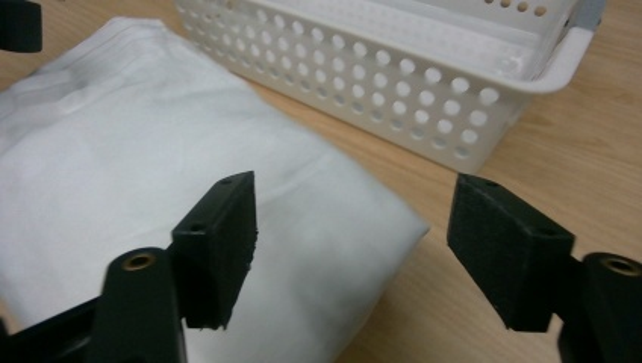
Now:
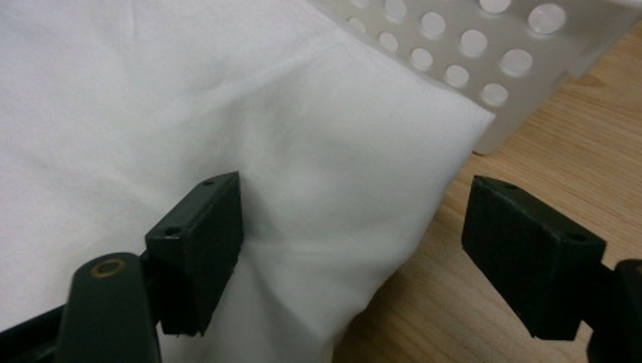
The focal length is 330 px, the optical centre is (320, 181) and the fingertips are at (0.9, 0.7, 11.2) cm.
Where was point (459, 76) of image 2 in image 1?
[446, 126]
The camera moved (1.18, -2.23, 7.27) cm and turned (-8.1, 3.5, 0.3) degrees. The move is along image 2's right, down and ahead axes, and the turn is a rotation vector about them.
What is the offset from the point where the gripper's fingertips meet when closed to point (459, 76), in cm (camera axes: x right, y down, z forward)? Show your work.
In image 1: (446, 126)
Lens distortion: small
With the camera's turn undone = (446, 126) rotated by (8.1, -3.5, -0.3) degrees = (427, 78)
Parallax in x = 427 - 459 = -32 px
Pixels from centre = 427 - 320 = 107 px
Depth = (focal length × move right - pixels from centre × move ahead) / parallax = (330 × 1.18 - 107 × 7.27) / (-32) = (389.4 - 777.89) / (-32) = -388.49 / (-32) = 12.1 cm
Right of the camera = (x - centre x) × depth / focal length = (459 - 320) × 12.1 / 330 = 5.1 cm
Down from the camera = (y - centre y) × depth / focal length = (76 - 181) × 12.1 / 330 = -3.9 cm
Offset = (right, down, depth) - fingertips = (5.1, -3.9, 12.1) - (0.9, 0.7, 11.2) = (4.2, -4.6, 0.9) cm
Is that point where the fingertips would close? no
